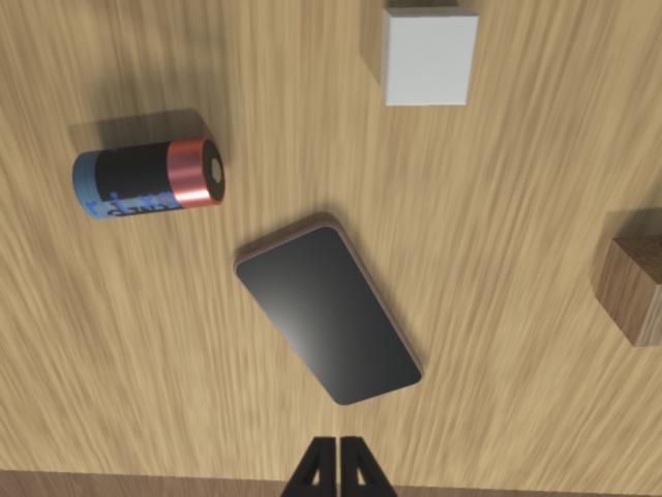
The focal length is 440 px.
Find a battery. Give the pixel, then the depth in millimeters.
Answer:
[149,178], 197 millimeters

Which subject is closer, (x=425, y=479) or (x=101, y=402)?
(x=101, y=402)

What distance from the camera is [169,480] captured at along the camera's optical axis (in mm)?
1819

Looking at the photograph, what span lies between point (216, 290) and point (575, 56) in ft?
0.737

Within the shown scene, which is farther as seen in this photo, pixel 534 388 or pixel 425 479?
pixel 425 479

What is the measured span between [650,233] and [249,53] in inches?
9.21

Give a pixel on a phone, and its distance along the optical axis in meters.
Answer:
[330,312], 0.270 meters

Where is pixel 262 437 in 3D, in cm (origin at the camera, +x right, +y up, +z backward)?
(-5.5, -15.2, -35.4)

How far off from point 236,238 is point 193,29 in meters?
0.108

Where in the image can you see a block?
(427,55)

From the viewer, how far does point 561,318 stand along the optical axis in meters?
0.281

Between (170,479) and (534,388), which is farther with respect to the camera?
(170,479)

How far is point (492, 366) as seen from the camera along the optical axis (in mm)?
306

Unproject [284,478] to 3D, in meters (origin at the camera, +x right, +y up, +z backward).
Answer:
(-0.040, -0.202, -0.386)

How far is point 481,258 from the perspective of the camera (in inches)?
10.11

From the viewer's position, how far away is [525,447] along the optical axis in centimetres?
35.7

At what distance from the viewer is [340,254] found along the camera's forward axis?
0.809 ft

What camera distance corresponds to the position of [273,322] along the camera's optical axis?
0.903ft

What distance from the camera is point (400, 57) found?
16.8 centimetres

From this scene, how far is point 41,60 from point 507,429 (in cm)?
38.0
